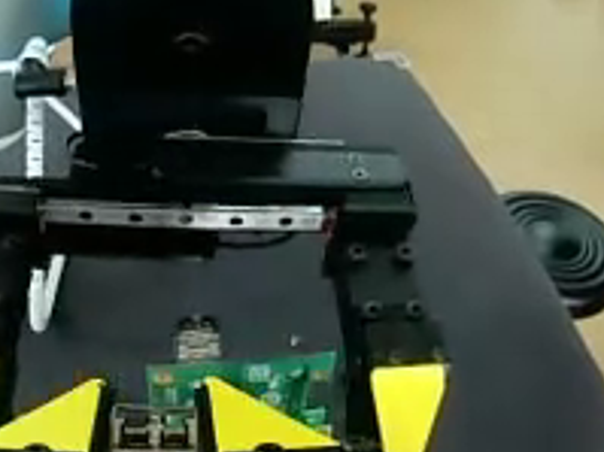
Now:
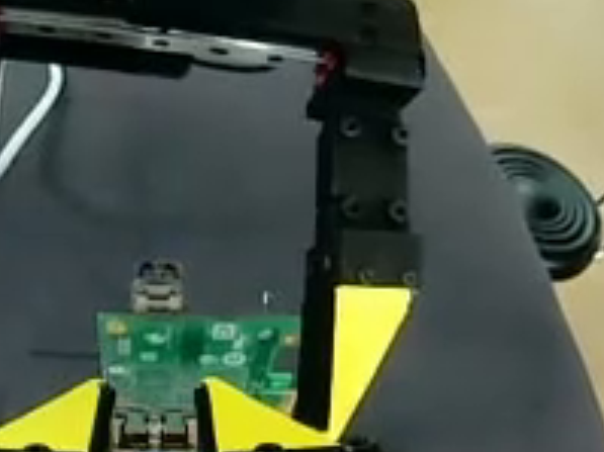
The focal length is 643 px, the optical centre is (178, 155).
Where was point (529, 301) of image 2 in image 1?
[553, 341]
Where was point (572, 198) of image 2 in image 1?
[591, 235]
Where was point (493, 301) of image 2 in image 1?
[516, 346]
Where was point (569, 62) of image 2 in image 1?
[577, 103]
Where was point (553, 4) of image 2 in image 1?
[557, 48]
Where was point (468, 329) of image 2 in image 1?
[493, 365]
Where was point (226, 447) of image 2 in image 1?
on the gripper
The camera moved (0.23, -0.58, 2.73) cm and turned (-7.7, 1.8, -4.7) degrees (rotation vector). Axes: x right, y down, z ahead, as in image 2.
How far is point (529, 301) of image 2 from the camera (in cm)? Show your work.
In image 1: (553, 341)
Lens distortion: too large to triangulate
Depth by eye ≈ 36.9 cm
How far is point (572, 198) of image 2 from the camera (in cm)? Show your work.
In image 1: (591, 235)
Lens distortion: too large to triangulate
Depth by eye ≈ 101.1 cm
